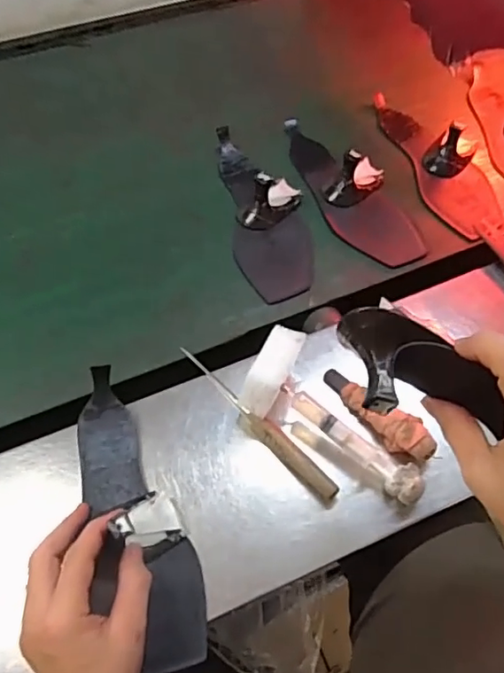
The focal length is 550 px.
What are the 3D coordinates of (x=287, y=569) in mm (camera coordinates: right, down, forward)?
(28, 184, 418)

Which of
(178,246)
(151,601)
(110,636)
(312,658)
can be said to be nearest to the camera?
(110,636)

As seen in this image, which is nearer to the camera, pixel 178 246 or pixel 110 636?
pixel 110 636

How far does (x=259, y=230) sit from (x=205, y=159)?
0.429ft

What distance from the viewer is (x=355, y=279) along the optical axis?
1.910 ft

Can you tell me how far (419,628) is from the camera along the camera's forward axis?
1.371ft

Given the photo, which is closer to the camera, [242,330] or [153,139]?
[242,330]

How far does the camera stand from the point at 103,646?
347mm

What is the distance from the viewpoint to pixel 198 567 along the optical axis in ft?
1.38

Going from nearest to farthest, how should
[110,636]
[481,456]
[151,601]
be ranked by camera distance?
[481,456] < [110,636] < [151,601]

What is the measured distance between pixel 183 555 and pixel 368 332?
24.0cm

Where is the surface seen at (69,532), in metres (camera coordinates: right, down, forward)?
(-0.131, 0.142, 0.394)

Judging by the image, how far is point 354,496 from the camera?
44.5 centimetres

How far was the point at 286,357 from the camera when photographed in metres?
0.44

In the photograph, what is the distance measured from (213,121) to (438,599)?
0.60 meters

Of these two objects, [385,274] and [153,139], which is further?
[153,139]

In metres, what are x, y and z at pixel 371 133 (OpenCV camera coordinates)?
(0.151, -0.252, 0.701)

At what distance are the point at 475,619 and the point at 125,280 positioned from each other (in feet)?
1.54

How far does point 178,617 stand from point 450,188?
21.27 inches

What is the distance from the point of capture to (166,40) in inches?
32.97

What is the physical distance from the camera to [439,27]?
0.64 m

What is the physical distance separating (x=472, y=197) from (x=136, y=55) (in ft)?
1.67

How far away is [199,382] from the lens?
50.5 cm
